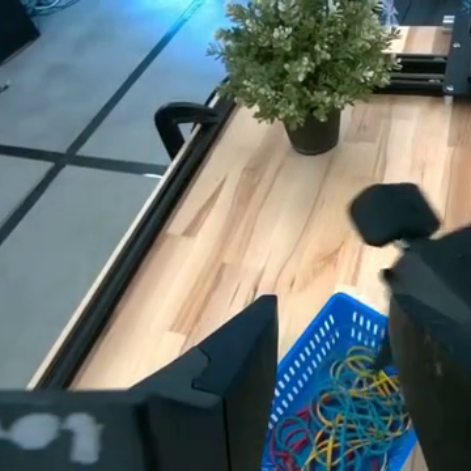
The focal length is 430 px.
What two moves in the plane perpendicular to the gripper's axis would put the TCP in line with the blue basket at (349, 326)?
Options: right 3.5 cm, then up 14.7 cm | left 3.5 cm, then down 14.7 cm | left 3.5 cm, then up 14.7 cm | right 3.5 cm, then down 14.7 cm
right 3.5 cm, then down 14.7 cm
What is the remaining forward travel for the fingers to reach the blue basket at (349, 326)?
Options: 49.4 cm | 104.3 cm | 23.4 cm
23.4 cm
